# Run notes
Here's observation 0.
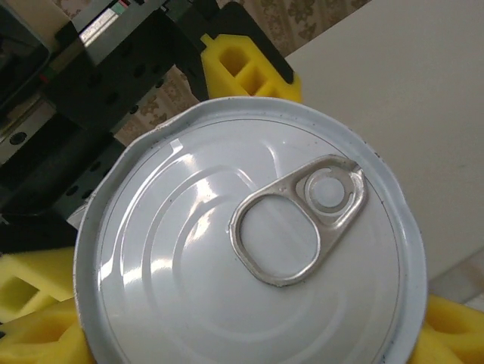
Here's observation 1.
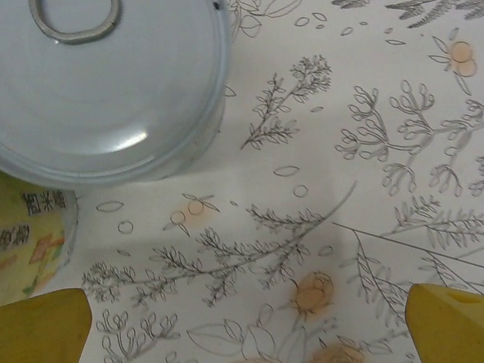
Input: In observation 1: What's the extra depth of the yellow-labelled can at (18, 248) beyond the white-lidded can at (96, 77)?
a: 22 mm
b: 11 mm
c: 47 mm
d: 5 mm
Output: a
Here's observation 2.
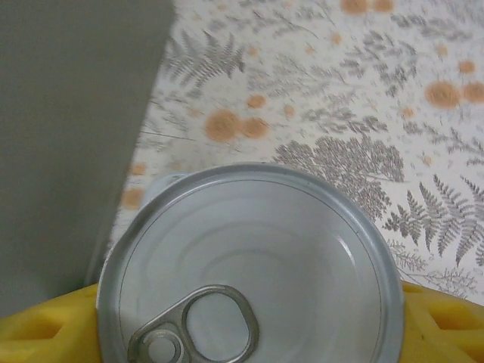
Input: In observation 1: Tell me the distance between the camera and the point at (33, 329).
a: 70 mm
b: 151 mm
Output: a
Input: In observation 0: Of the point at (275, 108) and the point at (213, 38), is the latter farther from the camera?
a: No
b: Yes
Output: b
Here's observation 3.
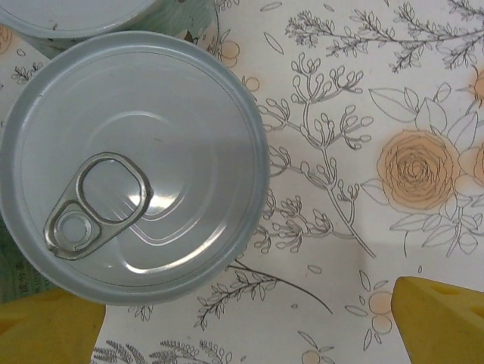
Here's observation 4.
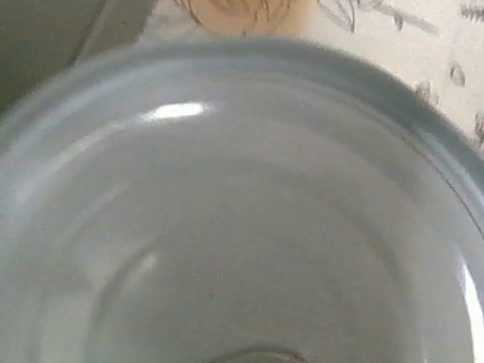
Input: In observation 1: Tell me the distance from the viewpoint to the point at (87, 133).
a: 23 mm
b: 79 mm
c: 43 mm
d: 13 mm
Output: b
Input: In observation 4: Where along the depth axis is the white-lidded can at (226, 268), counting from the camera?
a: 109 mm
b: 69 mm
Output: b
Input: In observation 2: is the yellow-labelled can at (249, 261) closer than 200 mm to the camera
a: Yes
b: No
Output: a
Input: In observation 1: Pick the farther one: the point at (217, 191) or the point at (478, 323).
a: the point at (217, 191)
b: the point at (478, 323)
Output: a
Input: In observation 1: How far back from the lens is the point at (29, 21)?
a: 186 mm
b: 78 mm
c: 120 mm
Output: b
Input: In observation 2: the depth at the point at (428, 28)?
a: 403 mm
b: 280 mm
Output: a
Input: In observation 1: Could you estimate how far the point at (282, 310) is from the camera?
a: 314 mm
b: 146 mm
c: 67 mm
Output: b
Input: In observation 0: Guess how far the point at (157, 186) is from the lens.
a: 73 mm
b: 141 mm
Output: a
